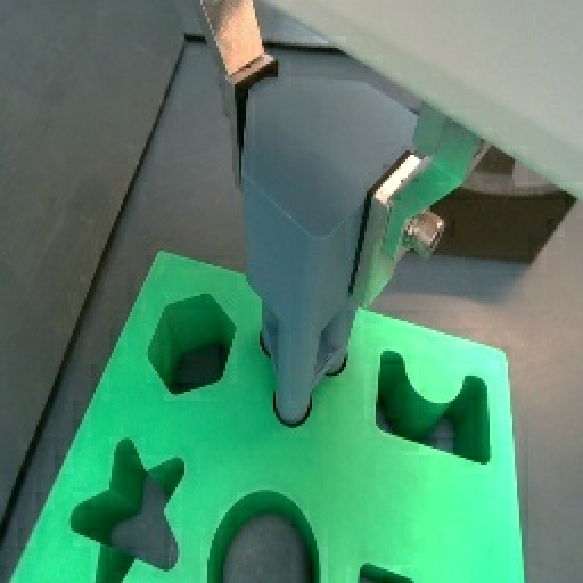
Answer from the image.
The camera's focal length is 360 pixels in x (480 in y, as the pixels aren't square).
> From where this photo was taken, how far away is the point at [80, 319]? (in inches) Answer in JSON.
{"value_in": 10.8}
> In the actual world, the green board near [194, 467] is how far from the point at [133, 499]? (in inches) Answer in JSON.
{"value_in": 1.9}
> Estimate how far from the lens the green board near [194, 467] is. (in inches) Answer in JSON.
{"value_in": 7.1}
